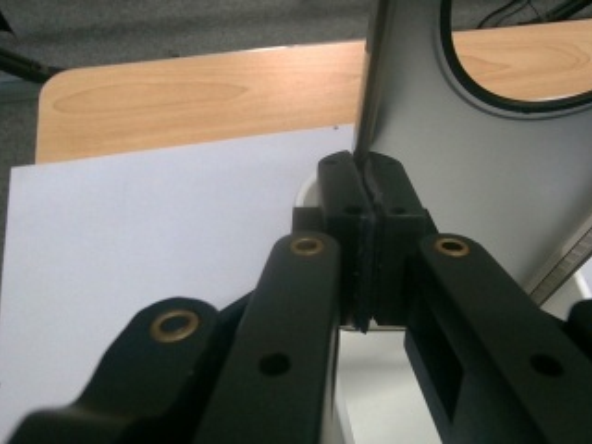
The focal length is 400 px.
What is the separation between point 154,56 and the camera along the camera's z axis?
3.856ft

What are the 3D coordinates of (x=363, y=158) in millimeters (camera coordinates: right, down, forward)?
(20, -19, 119)

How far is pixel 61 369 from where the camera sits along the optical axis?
207mm

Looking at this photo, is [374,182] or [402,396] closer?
[374,182]

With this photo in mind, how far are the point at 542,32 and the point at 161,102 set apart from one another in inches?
13.54

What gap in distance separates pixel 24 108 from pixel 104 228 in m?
1.133

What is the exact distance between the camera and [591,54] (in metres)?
0.343

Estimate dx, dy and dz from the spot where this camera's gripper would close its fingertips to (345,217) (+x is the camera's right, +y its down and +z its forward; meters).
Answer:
(-0.003, 0.004, -0.019)

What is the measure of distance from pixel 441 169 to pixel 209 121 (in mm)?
213

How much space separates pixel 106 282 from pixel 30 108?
1.149 metres

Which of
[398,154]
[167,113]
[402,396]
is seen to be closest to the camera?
[398,154]

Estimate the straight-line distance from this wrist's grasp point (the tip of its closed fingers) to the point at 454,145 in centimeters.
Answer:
4.3

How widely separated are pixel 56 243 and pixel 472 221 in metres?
0.220

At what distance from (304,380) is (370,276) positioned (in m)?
0.041

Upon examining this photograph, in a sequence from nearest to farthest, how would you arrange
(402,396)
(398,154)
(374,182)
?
(374,182) → (398,154) → (402,396)

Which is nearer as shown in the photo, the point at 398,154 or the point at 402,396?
the point at 398,154

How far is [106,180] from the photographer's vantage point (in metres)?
0.254

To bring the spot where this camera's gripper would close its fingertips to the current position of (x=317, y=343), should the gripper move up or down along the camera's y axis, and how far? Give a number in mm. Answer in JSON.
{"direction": "down", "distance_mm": 22}

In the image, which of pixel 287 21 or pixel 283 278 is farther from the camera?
pixel 287 21

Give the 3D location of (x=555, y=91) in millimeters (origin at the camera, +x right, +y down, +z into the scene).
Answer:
(223, -112, 324)

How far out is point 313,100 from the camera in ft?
1.026

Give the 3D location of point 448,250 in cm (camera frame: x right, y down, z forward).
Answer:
(3.0, 0.6, 7.7)

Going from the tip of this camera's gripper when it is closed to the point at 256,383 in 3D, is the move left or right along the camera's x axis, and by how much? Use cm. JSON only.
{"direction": "left", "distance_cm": 1.9}

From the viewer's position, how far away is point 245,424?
4.7 centimetres

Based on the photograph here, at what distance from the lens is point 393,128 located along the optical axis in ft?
0.377

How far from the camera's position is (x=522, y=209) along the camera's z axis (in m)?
0.148

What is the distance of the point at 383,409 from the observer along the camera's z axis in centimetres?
19.9
